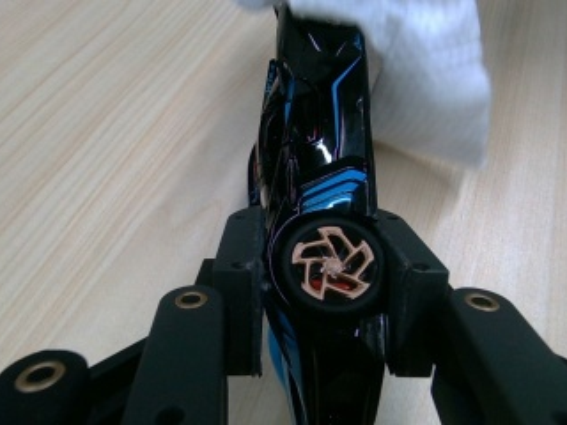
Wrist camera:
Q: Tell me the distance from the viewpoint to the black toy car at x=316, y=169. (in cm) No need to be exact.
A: roughly 9 centimetres
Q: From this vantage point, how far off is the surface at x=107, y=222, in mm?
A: roughly 166 millimetres
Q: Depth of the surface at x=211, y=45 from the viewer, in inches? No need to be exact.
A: roughly 9 inches
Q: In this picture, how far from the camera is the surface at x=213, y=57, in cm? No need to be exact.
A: roughly 22 centimetres
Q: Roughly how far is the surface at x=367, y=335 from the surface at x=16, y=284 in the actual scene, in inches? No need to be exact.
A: roughly 6 inches
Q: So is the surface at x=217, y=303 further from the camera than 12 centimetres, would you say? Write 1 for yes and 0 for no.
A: 0
